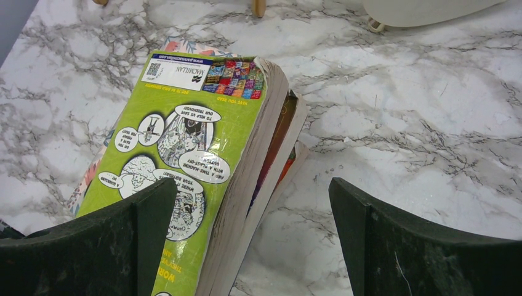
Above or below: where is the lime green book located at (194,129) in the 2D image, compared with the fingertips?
In the 2D image, the lime green book located at (194,129) is above the fingertips.

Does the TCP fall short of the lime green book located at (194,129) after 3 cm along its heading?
yes

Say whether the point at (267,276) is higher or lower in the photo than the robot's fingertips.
The point at (267,276) is lower in the photo.

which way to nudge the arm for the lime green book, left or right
I'm going with left.

